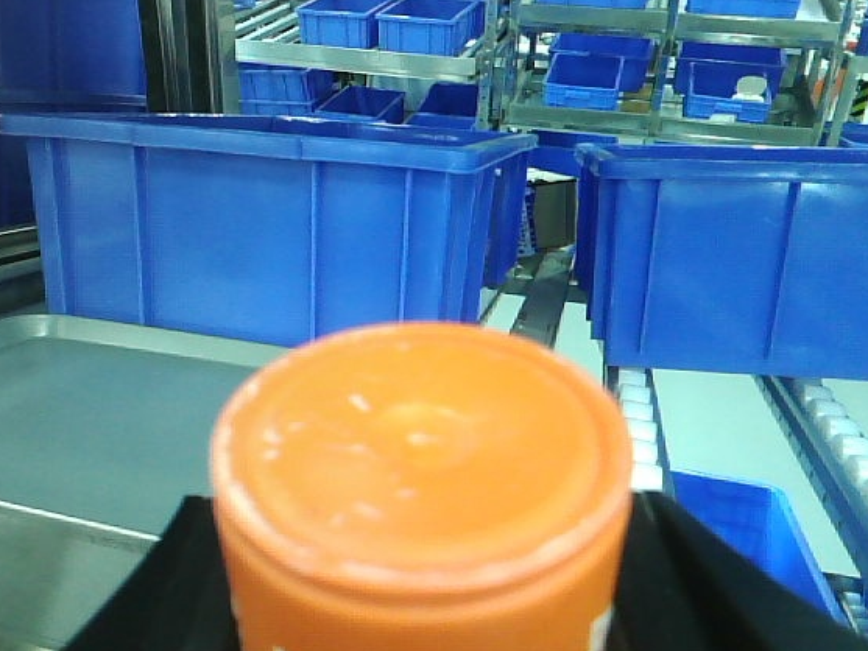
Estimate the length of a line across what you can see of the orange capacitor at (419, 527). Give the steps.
Actual size ≈ 4.3 cm
Edges: (217, 527), (627, 527)
Apparent size = 627 - 217 = 410 px
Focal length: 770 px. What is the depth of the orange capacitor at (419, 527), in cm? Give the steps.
Depth = focal length * actual size / apparent size = 770 * 4.3 / 410 = 8.1 cm
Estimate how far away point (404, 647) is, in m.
0.071
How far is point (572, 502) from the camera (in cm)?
7.7
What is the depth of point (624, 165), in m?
0.599
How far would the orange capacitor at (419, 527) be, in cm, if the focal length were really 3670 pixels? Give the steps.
Depth = focal length * actual size / apparent size = 3670 * 4.3 / 410 = 38.5 cm
